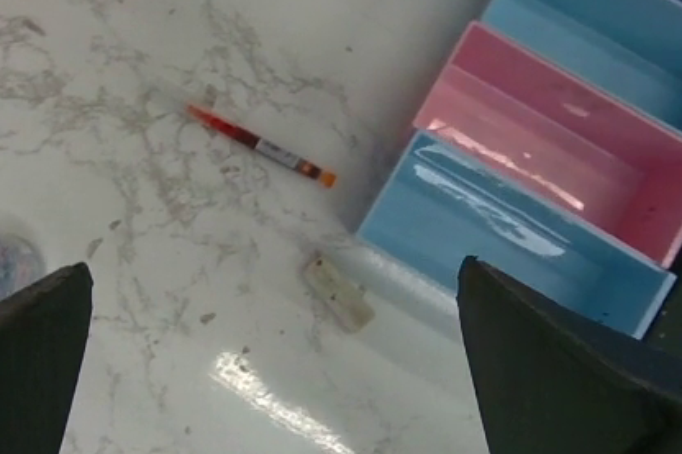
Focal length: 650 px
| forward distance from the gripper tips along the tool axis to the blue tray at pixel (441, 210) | 7.5 inches. |
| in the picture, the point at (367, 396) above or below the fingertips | Below. |
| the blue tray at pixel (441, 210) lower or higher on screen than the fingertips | Higher. |
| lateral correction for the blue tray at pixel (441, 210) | Right. |
